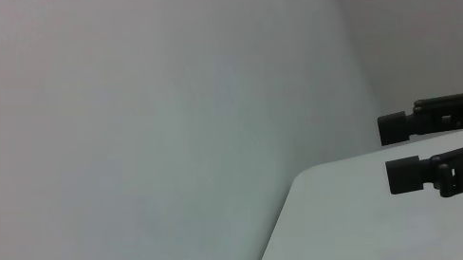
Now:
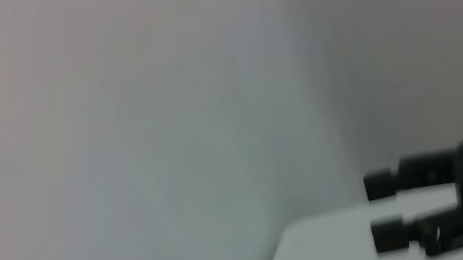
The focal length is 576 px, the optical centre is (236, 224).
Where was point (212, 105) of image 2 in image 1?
[232, 36]
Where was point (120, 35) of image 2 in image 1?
out of view
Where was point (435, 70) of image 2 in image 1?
[454, 14]
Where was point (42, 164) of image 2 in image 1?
[71, 79]
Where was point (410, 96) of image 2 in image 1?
[426, 41]
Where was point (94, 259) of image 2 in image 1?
[121, 181]
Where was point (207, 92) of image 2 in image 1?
[228, 22]
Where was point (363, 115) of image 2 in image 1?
[378, 59]
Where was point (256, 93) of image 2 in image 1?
[275, 28]
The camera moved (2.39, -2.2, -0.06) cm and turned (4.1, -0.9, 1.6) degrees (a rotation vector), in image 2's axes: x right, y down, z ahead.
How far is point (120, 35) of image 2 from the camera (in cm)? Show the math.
In image 1: out of view, so can't triangulate
Estimated depth ≈ 44.6 cm
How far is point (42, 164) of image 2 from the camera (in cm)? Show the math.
In image 1: (71, 79)
Lens distortion: small
Corrected for the turn = (71, 79) rotated by (-4.1, 0.9, -1.6) degrees = (80, 127)
Disparity in x = 80 − 42 = 38 px
Pixels from centre = 80 − 236 = -156 px
Depth = (focal length × move right − pixels from centre × move ahead) ÷ disparity = (576 × 2.39 − (-156) × (-0.06)) ÷ 38 = (1376.64 − 9.36) ÷ 38 = 1367.28 ÷ 38 = 36.0 cm
